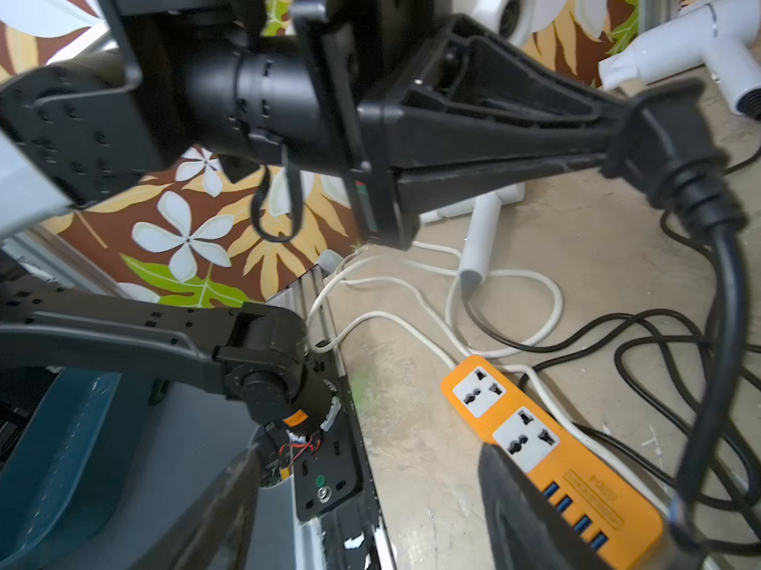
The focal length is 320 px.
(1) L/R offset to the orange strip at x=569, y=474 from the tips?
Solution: 133 millimeters to the right
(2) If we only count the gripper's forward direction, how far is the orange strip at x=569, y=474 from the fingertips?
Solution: roughly 75 millimeters
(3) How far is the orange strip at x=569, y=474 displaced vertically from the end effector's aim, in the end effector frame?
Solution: 112 millimeters down
